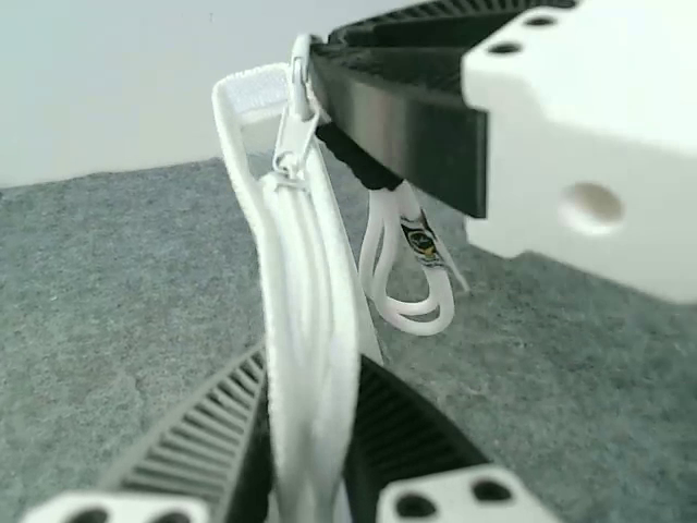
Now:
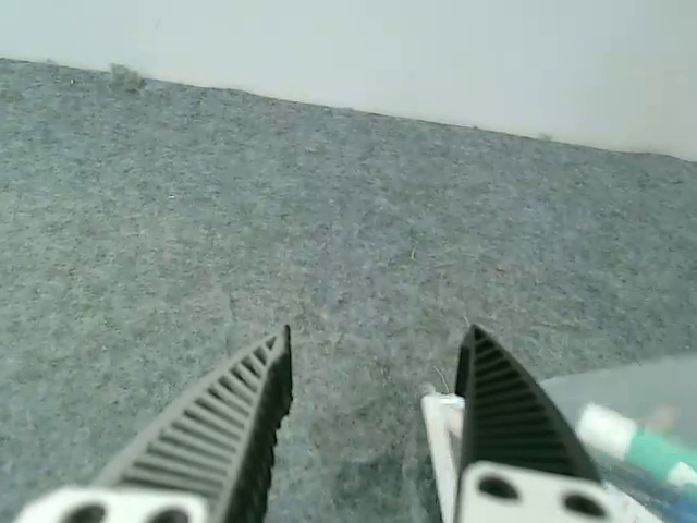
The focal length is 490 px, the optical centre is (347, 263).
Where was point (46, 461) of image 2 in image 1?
out of view
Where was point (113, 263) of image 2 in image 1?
[5, 384]
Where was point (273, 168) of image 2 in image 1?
[152, 237]
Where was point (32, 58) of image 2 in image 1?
out of view
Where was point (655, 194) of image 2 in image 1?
hidden
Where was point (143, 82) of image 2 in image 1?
[1, 194]
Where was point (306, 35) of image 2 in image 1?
[148, 103]
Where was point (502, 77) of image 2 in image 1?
hidden
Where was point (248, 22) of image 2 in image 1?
[87, 107]
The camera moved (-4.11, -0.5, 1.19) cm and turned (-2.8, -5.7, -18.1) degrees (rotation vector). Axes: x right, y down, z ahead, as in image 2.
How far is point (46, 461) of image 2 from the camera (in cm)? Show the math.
In image 1: out of view, so can't triangulate
Estimated depth ≈ 23.8 cm
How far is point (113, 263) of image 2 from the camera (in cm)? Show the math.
In image 1: (5, 384)
Lens distortion: small
With the camera's turn undone = (5, 384) rotated by (2.8, 5.7, 18.1) degrees = (59, 256)
Disparity in x = 59 − 113 = -54 px
Pixels from centre = 59 − 347 = -288 px
Depth = (focal length × move right − pixels from centre × move ahead) / disparity = (490 × (-4.11) − (-288) × 1.19) / (-54) = (-2013.9 − (-342.72)) / (-54) = -1671.18 / (-54) = 30.9 cm
